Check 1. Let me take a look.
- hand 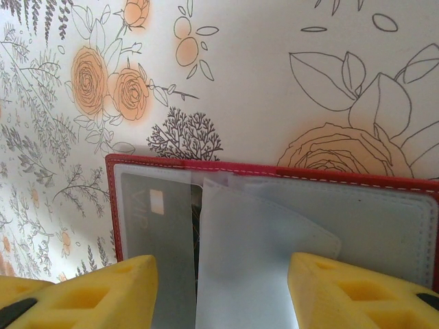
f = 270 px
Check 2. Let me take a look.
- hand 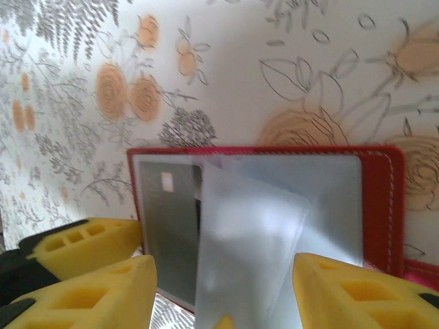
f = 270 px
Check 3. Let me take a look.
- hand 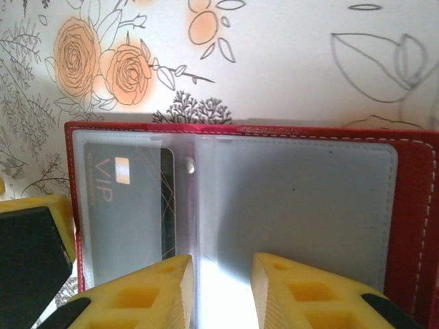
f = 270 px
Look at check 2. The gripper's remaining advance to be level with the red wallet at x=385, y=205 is 10 mm.
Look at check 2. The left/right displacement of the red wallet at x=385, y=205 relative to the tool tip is 58 mm to the right.
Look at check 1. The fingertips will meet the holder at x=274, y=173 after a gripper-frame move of 18 mm to the right, 29 mm up and 15 mm forward.
